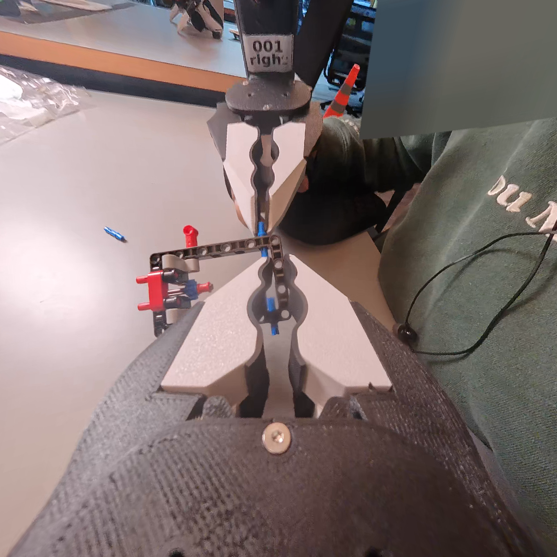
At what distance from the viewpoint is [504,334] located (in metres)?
0.149

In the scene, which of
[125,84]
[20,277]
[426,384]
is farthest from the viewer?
[125,84]

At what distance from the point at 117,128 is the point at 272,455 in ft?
1.714

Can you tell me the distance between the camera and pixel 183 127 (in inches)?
17.31

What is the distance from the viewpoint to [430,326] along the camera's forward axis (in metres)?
0.199

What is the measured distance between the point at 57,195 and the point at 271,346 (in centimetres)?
29.4

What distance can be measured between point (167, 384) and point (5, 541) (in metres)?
0.142

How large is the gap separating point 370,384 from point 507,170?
202mm

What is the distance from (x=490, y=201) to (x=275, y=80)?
0.659ft

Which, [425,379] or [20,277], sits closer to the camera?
[425,379]

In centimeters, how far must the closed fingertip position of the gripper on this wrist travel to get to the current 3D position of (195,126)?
43.6

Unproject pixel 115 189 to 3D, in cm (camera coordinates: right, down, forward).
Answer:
(-20.1, -11.0, 28.8)

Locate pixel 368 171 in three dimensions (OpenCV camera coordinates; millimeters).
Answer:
(130, -155, 338)

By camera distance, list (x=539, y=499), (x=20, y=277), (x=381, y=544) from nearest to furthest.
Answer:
1. (x=381, y=544)
2. (x=539, y=499)
3. (x=20, y=277)

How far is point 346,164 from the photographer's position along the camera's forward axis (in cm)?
31.9

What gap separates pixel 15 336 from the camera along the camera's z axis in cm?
16.5

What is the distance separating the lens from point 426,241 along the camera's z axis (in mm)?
223

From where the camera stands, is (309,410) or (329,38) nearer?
(309,410)

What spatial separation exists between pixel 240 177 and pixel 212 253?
0.059 metres

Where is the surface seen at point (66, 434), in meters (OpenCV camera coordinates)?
(-0.124, 0.091, 0.137)

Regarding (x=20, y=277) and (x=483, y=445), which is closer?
(x=483, y=445)

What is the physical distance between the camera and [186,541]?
0.124 feet

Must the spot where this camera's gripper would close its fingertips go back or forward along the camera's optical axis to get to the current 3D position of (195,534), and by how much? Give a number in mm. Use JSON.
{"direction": "back", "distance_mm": 114}

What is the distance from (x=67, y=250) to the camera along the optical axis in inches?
8.60

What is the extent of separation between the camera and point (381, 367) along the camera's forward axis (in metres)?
0.070

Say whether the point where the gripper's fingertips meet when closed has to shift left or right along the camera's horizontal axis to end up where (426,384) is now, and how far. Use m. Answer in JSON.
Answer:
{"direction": "right", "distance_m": 0.041}

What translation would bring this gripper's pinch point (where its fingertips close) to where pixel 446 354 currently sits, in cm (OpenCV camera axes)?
(13.3, 7.4, 3.2)
